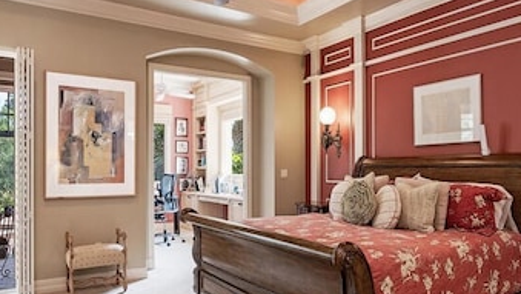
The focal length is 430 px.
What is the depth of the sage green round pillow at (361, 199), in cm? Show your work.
Edge pixels: (359, 178), (359, 225)
True size ≈ 40.3 cm
Size in pixels = 225 - 178 = 47 px
Distance = focal length * true size / size in pixels = 430 * 40.3 / 47 = 368.7 cm
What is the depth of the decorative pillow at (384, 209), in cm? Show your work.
Edge pixels: (391, 183), (384, 229)
True size ≈ 37.8 cm
Size in pixels = sqrt((391 - 384)^2 + (229 - 183)^2) = 47 px
Distance = focal length * true size / size in pixels = 430 * 37.8 / 47 = 345.8 cm
